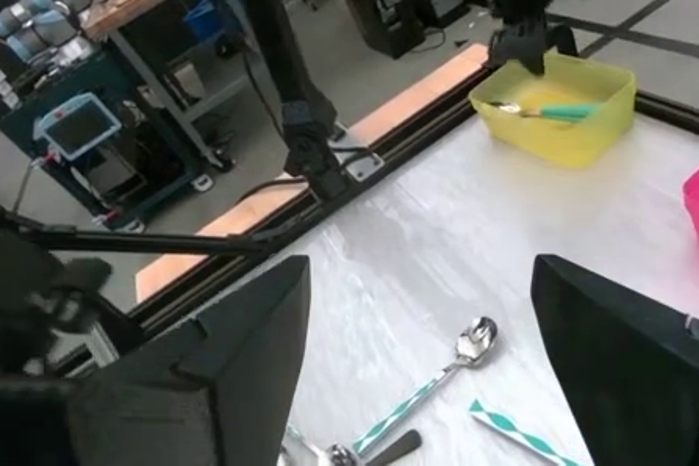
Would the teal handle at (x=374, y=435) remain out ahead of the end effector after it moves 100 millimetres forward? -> Yes.
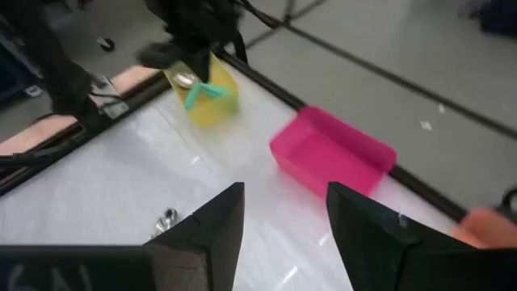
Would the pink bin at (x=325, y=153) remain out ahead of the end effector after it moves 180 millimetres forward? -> Yes.
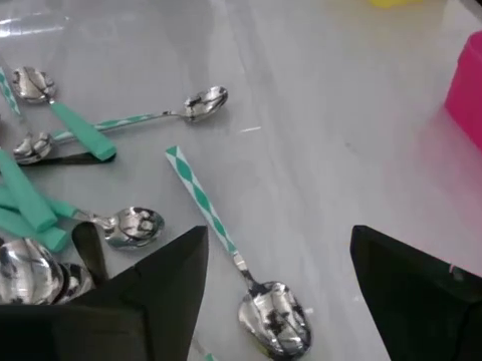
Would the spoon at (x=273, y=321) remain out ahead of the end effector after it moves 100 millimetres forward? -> No.
